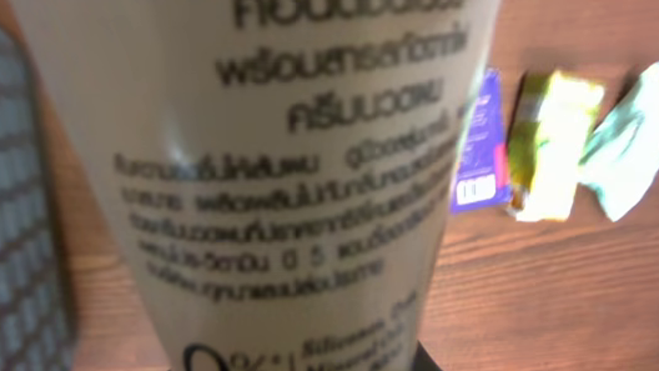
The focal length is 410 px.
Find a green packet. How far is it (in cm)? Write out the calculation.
Pixel: (561, 98)
Endpoints: (525, 222), (567, 74)
Apparent size = √((567 - 525)² + (222 - 74)²) = 154 px
Physical size ≈ 14.1 cm
Depth = focal length × physical size / apparent size = 410 × 14.1 / 154 = 37.5 cm
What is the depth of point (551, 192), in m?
0.37
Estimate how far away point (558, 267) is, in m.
0.43
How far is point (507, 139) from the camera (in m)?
0.40
